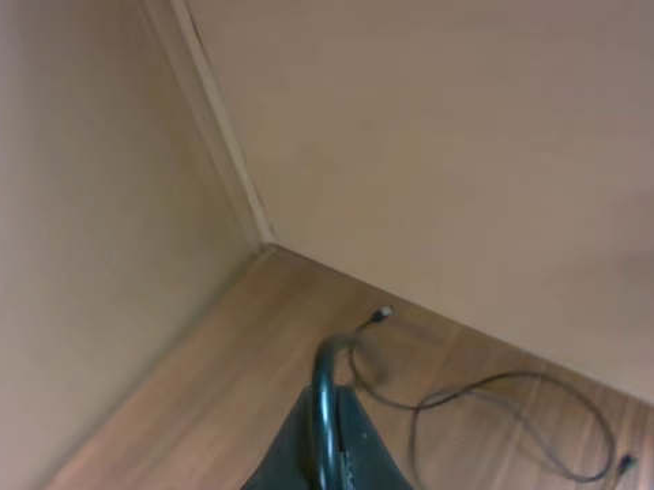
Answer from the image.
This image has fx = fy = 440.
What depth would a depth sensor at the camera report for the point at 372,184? roughly 57 cm
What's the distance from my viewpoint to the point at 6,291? roughly 50 cm
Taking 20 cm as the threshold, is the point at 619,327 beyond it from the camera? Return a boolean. true
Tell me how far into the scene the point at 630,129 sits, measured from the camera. roughly 34 cm
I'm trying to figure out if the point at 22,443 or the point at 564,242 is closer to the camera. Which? the point at 564,242
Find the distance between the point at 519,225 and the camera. roughly 48 cm
